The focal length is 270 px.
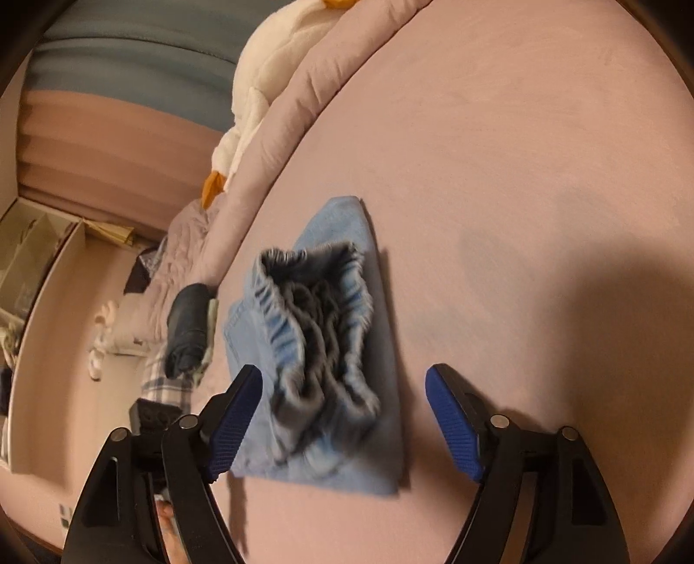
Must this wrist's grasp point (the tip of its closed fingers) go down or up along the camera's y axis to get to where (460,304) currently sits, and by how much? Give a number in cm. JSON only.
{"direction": "up", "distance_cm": 3.4}

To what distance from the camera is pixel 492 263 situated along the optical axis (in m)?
0.091

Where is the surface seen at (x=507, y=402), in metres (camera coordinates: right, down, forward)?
(0.053, 0.035, 0.073)

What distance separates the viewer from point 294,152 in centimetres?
43.6

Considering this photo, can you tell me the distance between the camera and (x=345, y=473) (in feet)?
0.358

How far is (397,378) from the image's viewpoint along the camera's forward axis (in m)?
0.115

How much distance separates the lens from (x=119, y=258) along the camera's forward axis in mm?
1319

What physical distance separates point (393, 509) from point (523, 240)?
12.3 cm

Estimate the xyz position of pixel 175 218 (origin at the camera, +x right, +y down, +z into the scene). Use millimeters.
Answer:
(-959, -447, 1224)

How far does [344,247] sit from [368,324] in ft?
0.145

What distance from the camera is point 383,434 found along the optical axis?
106mm

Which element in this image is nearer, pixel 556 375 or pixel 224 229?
pixel 556 375

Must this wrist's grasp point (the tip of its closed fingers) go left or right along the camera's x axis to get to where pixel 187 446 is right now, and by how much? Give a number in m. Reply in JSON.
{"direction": "left", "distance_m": 0.047}

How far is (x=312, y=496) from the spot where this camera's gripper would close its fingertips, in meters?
0.093

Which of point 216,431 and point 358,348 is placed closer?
point 216,431

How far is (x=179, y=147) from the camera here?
3.296 ft

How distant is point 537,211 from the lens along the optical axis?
0.078 metres

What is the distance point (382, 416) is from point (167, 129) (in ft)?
4.877

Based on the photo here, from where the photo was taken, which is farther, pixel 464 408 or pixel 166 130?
pixel 166 130

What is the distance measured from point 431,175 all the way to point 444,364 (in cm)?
9.9

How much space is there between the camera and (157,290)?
922 mm

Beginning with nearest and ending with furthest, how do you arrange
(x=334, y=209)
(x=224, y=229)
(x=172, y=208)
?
(x=334, y=209) < (x=224, y=229) < (x=172, y=208)

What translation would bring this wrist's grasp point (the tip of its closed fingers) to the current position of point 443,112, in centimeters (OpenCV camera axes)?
(6.0, -15.4, 0.2)

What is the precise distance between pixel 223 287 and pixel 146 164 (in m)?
1.098

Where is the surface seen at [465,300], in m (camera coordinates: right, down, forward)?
(0.046, 0.001, 0.097)

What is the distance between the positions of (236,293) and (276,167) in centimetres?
24.7

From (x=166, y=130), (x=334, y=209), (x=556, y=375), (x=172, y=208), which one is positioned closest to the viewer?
(x=556, y=375)
